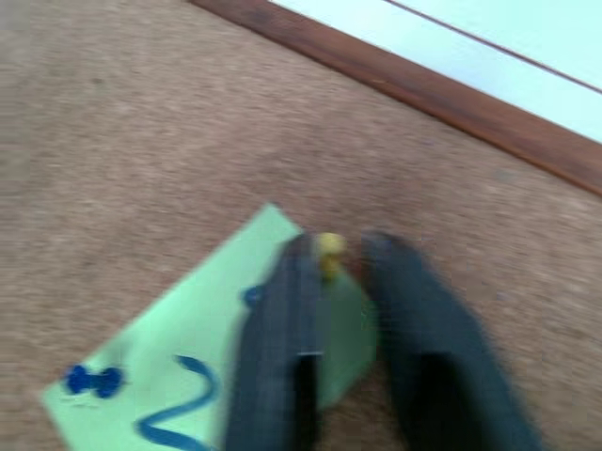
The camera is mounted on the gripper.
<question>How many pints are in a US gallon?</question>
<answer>Eight pints</answer>
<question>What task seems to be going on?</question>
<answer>The gripper seems to be placing or removing a small yellow pin on a piece of paper.</answer>
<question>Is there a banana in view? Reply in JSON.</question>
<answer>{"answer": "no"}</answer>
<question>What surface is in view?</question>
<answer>It is a brown, speckled surface that looks like a cork board.</answer>
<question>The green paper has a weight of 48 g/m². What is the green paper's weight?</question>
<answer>The green paper's weight is 48 g/m².</answer>
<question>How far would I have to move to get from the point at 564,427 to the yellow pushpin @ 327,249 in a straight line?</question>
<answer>about 0.069 m</answer>
